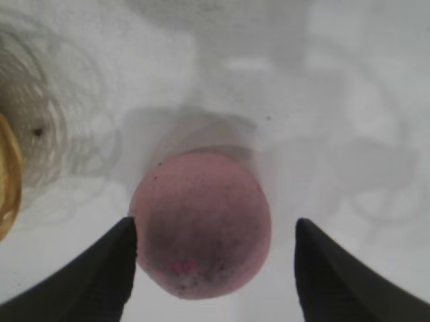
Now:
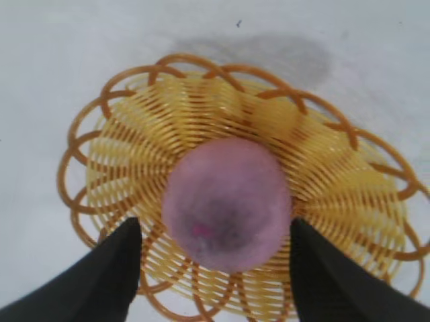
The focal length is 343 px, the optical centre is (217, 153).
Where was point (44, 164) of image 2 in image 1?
out of view
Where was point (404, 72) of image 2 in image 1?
out of view
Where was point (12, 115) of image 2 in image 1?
out of view
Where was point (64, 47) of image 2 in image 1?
out of view
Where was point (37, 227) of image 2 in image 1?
out of view
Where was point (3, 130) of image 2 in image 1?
out of view
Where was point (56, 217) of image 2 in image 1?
out of view
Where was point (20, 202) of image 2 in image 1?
out of view
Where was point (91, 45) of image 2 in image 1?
out of view
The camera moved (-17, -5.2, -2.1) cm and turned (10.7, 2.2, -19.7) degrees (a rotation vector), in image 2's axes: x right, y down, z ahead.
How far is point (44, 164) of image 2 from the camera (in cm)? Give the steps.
Match in image 1: out of view, so can't triangulate
Depth: about 22.9 cm
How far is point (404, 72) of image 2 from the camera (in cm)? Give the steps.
Match in image 1: out of view, so can't triangulate
Depth: about 19.6 cm
